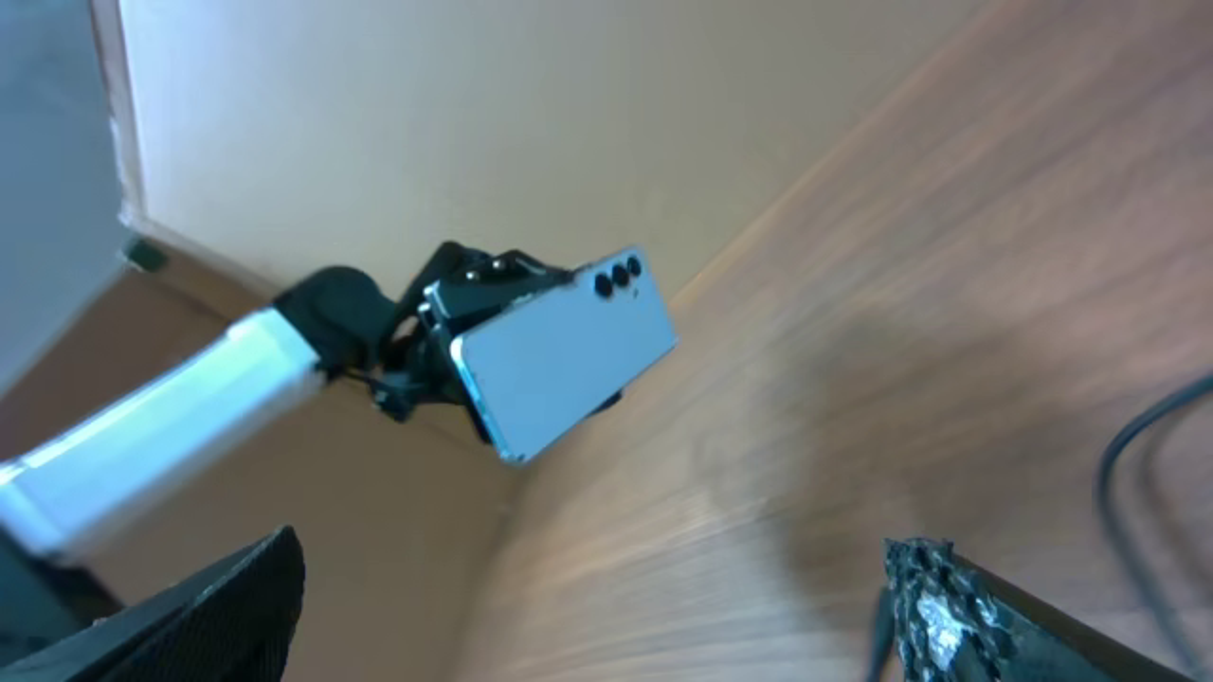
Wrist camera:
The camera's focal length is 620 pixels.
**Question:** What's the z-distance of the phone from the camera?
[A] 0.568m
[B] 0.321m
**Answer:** [B]

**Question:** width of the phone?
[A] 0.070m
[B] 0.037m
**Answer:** [A]

